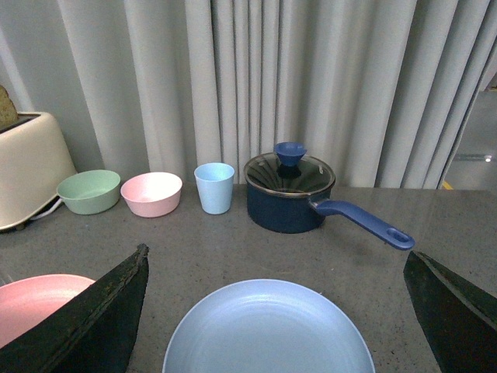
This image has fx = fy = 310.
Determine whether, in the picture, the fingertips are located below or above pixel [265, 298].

Above

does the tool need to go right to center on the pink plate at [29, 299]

No

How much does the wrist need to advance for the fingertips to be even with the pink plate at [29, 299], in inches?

7.6

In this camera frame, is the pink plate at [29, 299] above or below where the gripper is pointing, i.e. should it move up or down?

down

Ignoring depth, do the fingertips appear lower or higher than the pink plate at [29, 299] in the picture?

Higher

